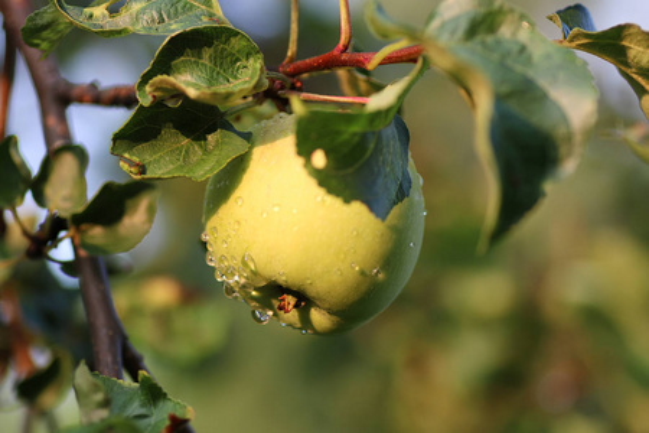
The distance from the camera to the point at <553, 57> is 10.6 inches.
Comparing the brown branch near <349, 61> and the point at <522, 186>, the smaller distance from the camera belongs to the point at <522, 186>.
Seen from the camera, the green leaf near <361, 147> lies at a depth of 11.3 inches.
